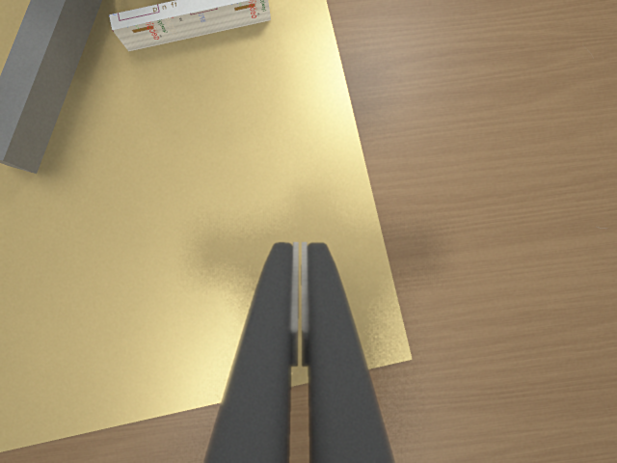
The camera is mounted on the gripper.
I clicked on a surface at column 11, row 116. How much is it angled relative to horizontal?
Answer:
around 0°
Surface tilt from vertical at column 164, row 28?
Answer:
around 0°
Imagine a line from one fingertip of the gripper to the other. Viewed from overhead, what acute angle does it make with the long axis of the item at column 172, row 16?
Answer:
around 13°
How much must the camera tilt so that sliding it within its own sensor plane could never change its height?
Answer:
around 7°
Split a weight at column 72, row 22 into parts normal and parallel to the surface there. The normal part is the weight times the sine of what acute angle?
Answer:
around 0°
